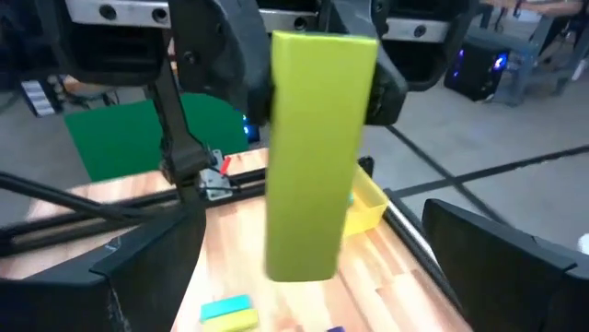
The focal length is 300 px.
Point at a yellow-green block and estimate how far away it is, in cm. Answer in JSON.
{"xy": [324, 64], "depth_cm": 6.7}
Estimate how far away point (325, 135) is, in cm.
7.5
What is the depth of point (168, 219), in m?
0.085
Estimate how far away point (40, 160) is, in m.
2.330
